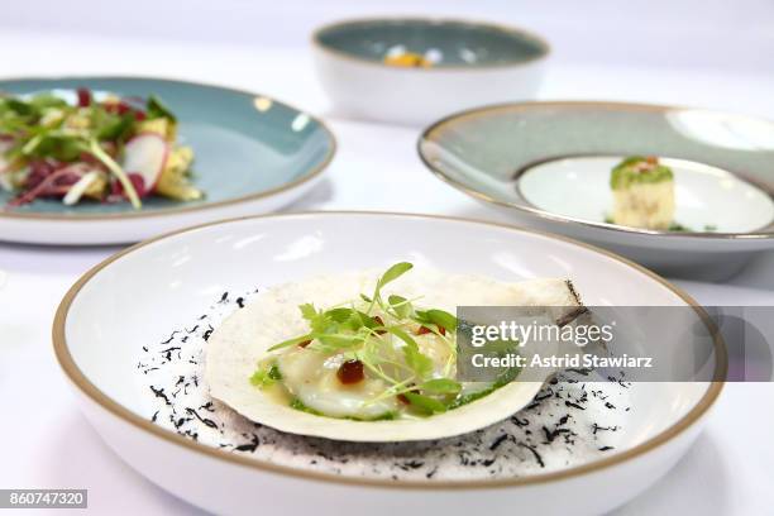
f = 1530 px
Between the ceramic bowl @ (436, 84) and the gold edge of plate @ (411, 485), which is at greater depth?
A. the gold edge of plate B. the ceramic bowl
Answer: B
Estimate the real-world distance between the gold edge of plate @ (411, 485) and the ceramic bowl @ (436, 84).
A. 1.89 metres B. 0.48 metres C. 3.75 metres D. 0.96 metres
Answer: B
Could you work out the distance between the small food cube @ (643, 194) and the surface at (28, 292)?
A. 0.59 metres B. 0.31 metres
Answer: B
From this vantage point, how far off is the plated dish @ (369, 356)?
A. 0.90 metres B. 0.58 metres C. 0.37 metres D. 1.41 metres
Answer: B
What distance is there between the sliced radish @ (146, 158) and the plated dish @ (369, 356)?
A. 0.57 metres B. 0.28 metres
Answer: B
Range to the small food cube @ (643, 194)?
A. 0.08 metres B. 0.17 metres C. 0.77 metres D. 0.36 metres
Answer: C
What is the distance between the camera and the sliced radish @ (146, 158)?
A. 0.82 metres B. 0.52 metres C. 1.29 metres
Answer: A
